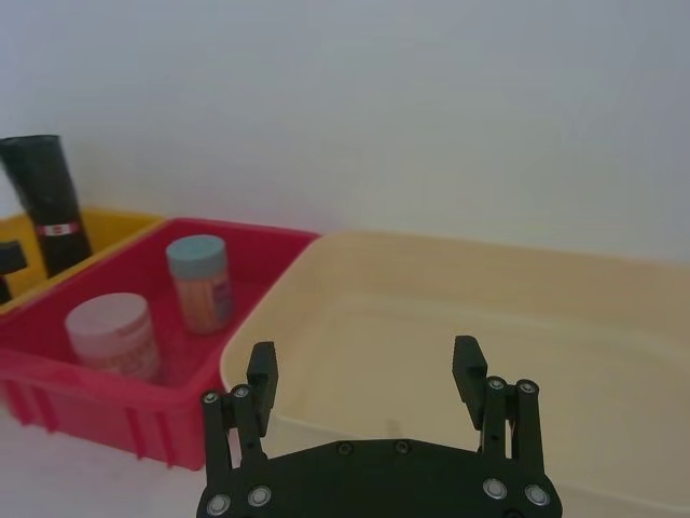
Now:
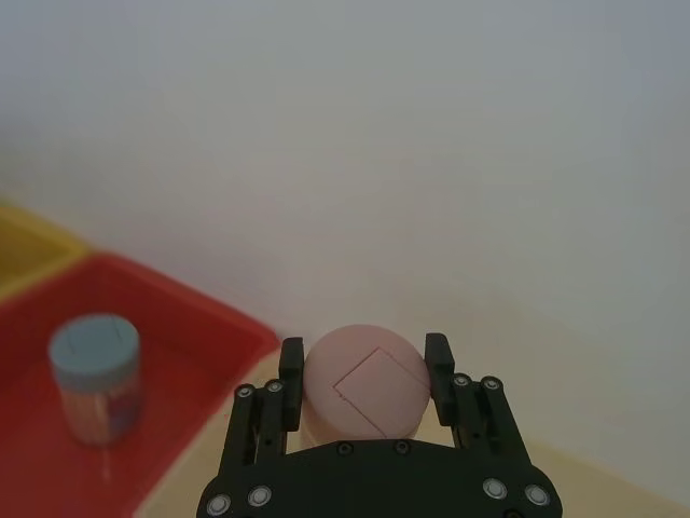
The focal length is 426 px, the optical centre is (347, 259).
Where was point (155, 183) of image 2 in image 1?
[205, 150]
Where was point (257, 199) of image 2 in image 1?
[280, 134]
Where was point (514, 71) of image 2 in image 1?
out of view
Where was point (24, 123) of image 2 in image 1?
[102, 139]
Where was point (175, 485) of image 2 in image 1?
[276, 302]
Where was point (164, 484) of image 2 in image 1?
[269, 295]
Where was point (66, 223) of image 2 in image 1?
[142, 209]
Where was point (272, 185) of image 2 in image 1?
[288, 119]
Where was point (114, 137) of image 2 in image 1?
[170, 125]
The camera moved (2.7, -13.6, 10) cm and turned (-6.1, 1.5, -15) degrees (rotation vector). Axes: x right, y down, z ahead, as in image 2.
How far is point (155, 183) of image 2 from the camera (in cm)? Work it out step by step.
In image 1: (205, 150)
Lens distortion: small
With the camera's turn undone = (205, 150) rotated by (6.1, -1.5, 15) degrees = (228, 63)
Parallax in y = 63 - 183 = -120 px
Pixels from centre = 63 - 259 = -196 px
Depth = (focal length × move down - pixels from centre × move ahead) / parallax = (426 × (-13.6) - (-196) × 10) / (-120) = (-5793.6 - (-1960)) / (-120) = -3833.6 / (-120) = 31.9 cm
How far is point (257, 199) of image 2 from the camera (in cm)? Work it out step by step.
In image 1: (280, 134)
Lens distortion: small
With the camera's turn undone = (280, 134) rotated by (6.1, -1.5, 15) degrees = (308, 67)
Parallax in y = 67 - 199 = -132 px
Pixels from centre = 67 - 259 = -192 px
Depth = (focal length × move down - pixels from centre × move ahead) / parallax = (426 × (-13.6) - (-192) × 10) / (-132) = (-5793.6 - (-1920)) / (-132) = -3873.6 / (-132) = 29.3 cm
